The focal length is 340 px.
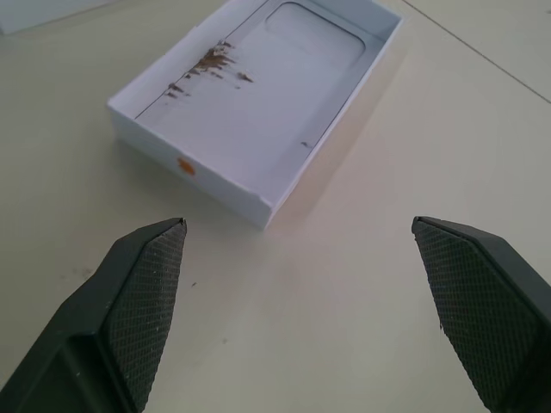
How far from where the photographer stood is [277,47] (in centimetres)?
25.7

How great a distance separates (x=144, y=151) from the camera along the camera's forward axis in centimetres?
19.5

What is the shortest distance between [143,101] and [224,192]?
76mm

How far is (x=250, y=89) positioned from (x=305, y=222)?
4.08 inches

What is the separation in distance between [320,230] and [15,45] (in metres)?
0.222

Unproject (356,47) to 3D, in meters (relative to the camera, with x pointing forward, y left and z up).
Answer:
(0.272, -0.069, 0.128)

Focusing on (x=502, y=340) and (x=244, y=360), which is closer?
(x=502, y=340)

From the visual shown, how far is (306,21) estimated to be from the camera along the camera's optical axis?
277 mm

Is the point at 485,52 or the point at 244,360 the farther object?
the point at 485,52

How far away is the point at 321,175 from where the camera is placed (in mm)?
216

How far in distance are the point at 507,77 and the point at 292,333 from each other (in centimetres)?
30.3

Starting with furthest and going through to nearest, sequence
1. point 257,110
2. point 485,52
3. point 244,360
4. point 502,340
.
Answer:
1. point 485,52
2. point 257,110
3. point 244,360
4. point 502,340

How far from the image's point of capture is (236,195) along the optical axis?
182mm

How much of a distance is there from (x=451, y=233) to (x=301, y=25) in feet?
0.811

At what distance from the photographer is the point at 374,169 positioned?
8.97 inches

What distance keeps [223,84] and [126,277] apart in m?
0.195

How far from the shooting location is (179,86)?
22.0cm

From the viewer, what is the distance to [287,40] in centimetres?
26.3

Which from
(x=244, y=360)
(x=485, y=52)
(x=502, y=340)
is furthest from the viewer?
(x=485, y=52)

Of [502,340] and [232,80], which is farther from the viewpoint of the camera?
[232,80]

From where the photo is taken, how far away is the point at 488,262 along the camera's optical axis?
2.70 inches

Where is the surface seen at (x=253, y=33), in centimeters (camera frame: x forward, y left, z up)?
(25.9, 1.3, 13.3)

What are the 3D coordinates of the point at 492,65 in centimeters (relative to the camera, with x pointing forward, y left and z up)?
(30.7, -20.3, 12.9)
